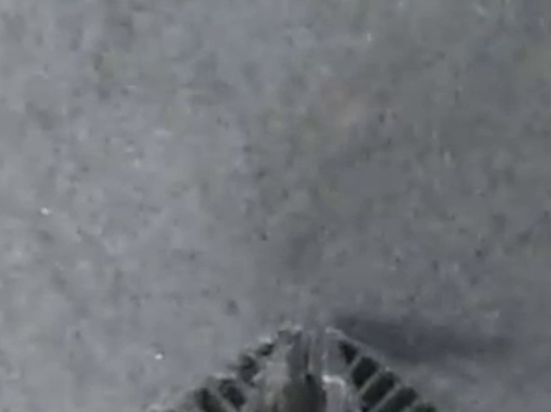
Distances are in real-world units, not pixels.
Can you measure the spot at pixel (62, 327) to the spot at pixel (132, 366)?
0.5 inches

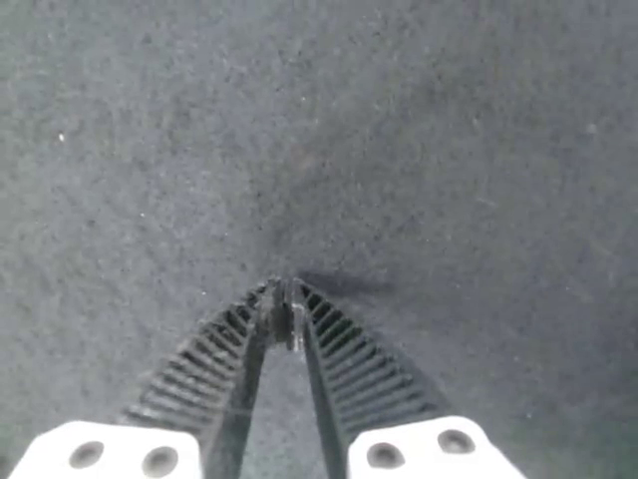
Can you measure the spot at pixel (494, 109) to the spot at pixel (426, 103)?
0.6 inches

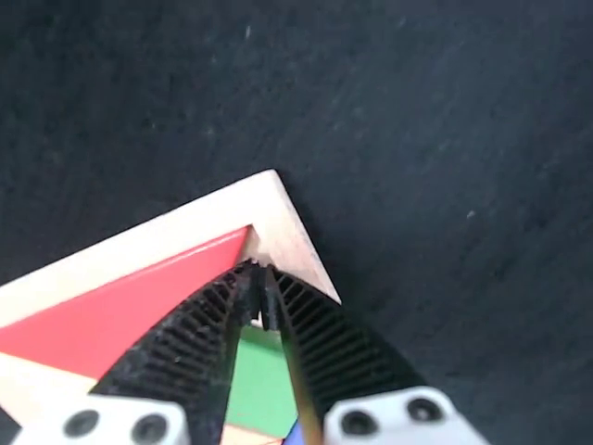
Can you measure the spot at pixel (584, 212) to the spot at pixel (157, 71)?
4.4 inches

